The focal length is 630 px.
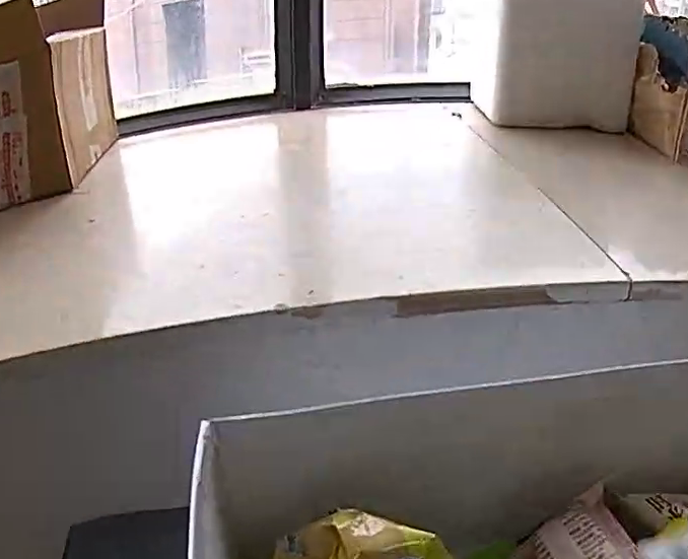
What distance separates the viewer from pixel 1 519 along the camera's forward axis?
366 mm

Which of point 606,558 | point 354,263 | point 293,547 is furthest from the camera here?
point 354,263

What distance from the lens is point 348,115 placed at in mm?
768

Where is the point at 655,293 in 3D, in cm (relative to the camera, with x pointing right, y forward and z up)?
(18.8, 34.9, -0.2)

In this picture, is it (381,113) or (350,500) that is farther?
(381,113)

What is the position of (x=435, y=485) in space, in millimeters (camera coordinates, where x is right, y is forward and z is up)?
(45, 293, -101)

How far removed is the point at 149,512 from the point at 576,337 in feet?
0.976

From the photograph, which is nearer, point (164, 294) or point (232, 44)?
point (164, 294)

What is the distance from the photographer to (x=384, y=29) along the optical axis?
829 mm

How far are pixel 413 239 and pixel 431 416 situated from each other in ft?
0.510

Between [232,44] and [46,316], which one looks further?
[232,44]

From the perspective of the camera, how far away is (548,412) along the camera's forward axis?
285 millimetres

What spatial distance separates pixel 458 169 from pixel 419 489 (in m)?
0.326

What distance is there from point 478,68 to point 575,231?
0.396 metres

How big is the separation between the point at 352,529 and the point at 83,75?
61.3 centimetres

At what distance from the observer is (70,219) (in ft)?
1.713

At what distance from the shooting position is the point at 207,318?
0.333m

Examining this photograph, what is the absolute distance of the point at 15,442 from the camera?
0.344 m

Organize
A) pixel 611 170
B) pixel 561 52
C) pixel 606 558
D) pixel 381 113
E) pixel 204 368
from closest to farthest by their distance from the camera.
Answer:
pixel 606 558, pixel 204 368, pixel 611 170, pixel 561 52, pixel 381 113

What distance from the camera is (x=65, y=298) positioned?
38.1 cm

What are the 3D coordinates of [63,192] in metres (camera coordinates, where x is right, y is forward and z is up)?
(-0.292, 0.604, 0.106)

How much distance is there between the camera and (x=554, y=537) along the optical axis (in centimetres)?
27.0

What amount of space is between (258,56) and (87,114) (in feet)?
0.838
